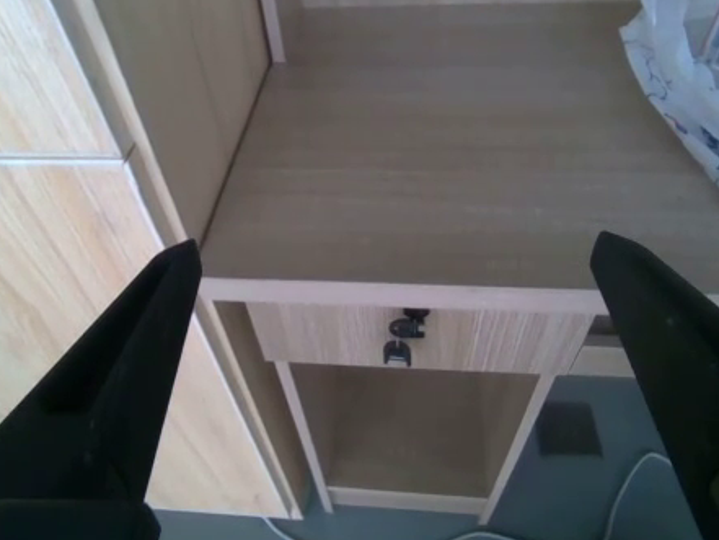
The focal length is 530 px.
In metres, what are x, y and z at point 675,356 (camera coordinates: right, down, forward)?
(0.057, 0.016, 0.097)

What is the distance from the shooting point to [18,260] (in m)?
0.393

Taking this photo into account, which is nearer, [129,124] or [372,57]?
[129,124]

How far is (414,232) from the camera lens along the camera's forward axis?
42.3cm

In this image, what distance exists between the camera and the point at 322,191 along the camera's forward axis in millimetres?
456

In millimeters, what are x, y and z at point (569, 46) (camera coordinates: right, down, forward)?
(233, -246, 597)

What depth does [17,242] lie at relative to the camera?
0.379m

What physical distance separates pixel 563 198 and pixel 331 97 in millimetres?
251

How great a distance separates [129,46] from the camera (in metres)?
0.300

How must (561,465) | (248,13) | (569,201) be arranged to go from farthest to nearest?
(561,465), (248,13), (569,201)

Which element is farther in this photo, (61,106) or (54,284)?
(54,284)

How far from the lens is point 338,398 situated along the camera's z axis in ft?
2.994

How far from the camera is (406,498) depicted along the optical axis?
0.860m

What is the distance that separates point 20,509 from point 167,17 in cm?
35.2

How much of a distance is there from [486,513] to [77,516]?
0.916 meters

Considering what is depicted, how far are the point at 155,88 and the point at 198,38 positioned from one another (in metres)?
0.086

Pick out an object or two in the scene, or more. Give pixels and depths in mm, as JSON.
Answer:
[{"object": "drawer key", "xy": [398, 336], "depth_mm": 439}]

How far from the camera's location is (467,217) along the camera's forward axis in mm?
433
